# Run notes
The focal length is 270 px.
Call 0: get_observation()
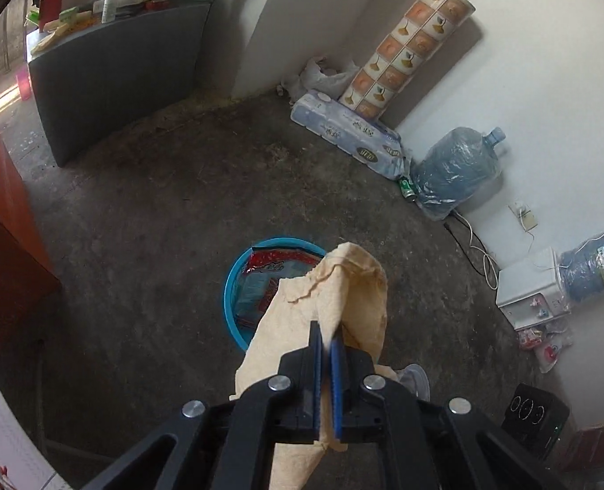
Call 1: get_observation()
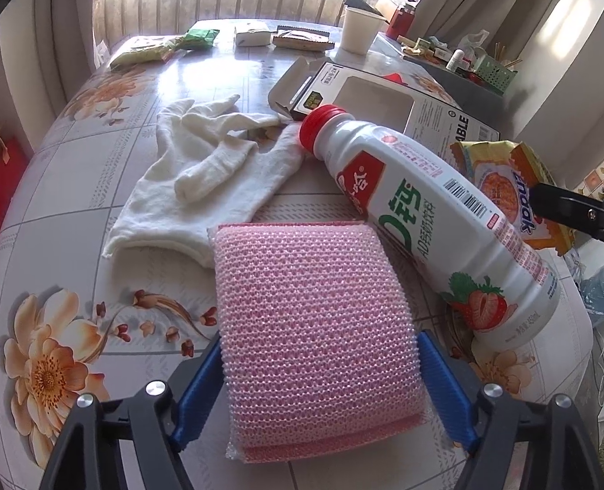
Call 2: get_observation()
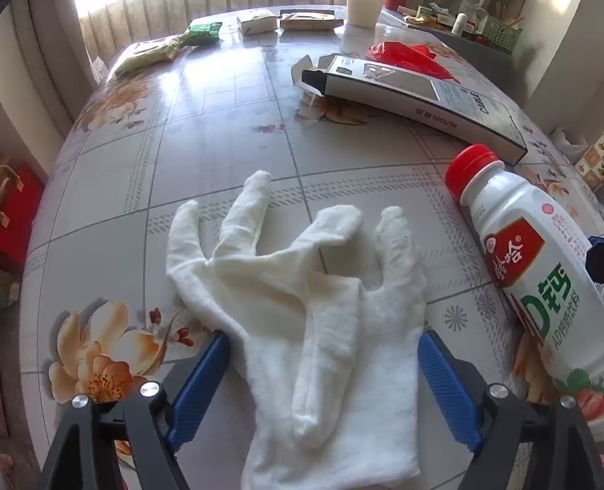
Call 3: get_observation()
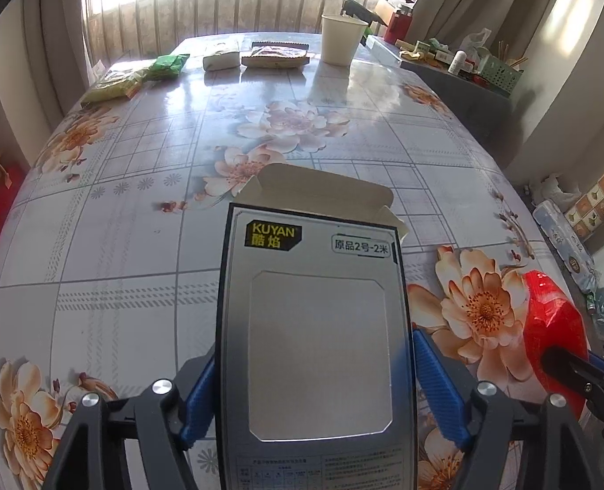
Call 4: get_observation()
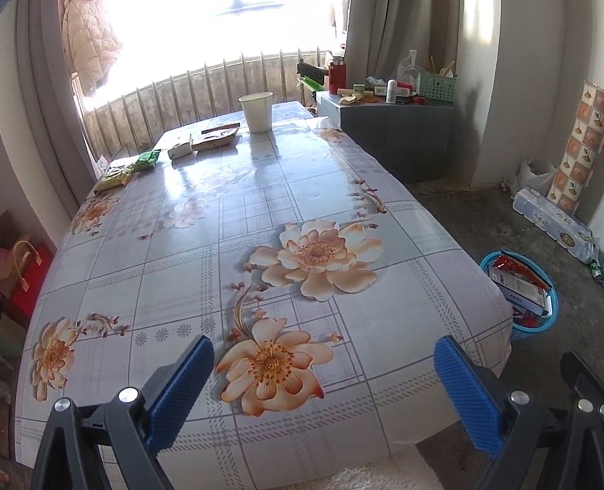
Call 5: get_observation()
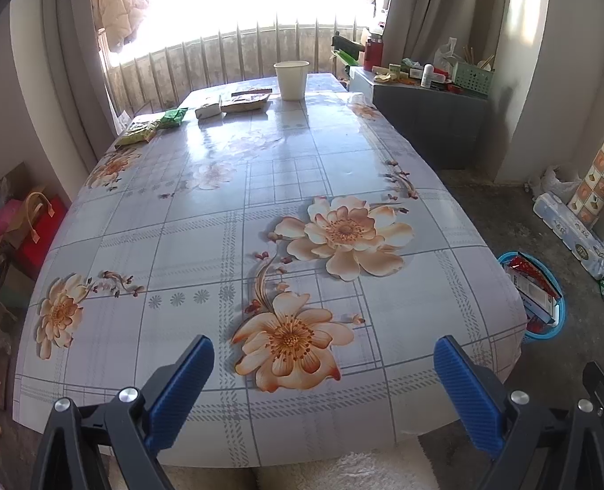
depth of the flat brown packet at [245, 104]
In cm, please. Approximately 50.1 cm
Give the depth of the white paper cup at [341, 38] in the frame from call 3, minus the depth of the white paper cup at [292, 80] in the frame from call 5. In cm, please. -17.2 cm
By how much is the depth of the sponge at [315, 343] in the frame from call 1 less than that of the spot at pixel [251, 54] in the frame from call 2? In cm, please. 17.9 cm
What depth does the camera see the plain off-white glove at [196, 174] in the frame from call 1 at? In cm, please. Approximately 15.3 cm
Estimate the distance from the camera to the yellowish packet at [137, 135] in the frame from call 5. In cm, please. Approximately 46.7 cm
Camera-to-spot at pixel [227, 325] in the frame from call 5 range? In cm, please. Approximately 20.9 cm
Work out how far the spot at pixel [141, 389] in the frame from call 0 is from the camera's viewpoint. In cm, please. Approximately 47.1 cm
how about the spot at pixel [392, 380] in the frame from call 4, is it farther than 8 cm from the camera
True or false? True
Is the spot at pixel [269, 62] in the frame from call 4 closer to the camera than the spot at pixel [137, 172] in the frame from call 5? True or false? False
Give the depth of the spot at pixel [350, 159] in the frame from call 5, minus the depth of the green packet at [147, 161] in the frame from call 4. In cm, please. -15.3 cm
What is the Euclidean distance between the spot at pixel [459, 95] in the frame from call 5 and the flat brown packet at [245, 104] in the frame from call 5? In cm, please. Approximately 90.4 cm
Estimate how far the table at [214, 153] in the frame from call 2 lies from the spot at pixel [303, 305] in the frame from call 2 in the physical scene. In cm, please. Approximately 12.8 cm
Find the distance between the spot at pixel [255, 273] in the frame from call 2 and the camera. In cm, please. Approximately 12.0 cm
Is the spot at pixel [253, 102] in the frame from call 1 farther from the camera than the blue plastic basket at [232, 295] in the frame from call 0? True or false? False
